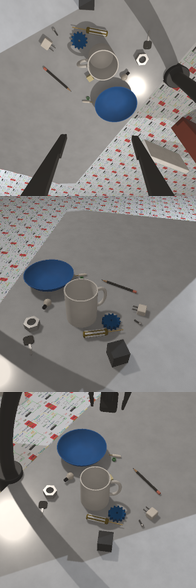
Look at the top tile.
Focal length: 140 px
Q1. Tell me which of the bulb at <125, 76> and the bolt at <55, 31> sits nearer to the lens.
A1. bolt

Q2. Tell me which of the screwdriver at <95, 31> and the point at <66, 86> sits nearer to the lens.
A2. screwdriver at <95, 31>

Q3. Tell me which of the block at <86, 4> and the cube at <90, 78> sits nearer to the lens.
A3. block

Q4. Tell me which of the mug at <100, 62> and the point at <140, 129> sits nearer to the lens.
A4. mug at <100, 62>

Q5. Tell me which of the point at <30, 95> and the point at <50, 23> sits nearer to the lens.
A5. point at <50, 23>

